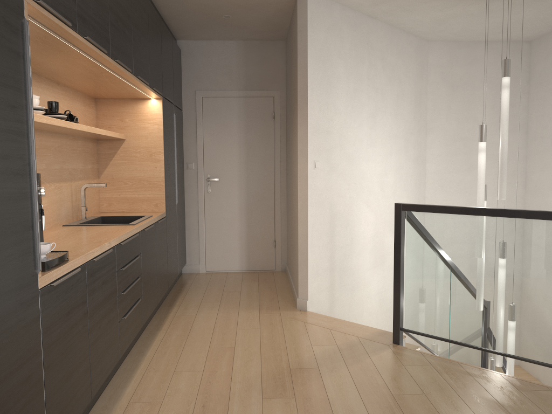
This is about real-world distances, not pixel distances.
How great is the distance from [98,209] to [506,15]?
169 inches

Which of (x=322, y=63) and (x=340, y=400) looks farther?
(x=322, y=63)

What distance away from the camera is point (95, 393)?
2438 millimetres

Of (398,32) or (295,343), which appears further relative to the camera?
(398,32)

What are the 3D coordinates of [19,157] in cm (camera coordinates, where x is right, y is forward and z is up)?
(-90, 168, 17)

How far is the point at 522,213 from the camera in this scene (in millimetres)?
2768

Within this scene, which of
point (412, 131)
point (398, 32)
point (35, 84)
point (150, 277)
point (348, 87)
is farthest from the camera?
point (412, 131)

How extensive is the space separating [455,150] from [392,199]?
3.95ft

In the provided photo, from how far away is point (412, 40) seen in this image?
17.4 ft

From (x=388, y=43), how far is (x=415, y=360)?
3246 mm

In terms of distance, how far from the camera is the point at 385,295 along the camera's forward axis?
5.15 meters

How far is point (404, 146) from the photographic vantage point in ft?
17.3

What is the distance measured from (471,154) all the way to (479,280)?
124 inches

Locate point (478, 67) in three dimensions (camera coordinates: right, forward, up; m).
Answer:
(2.39, 5.64, 1.64)

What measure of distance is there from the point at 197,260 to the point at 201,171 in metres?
1.06

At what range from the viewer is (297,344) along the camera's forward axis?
3.39 m

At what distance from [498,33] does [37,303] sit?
210 inches

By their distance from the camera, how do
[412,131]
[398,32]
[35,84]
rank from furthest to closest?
[412,131], [398,32], [35,84]

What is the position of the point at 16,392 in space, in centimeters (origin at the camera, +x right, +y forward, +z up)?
(-89, 164, -64)

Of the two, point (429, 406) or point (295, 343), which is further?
point (295, 343)

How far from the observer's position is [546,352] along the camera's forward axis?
9.03ft

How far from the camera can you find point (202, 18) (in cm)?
466

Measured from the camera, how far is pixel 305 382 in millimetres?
2804
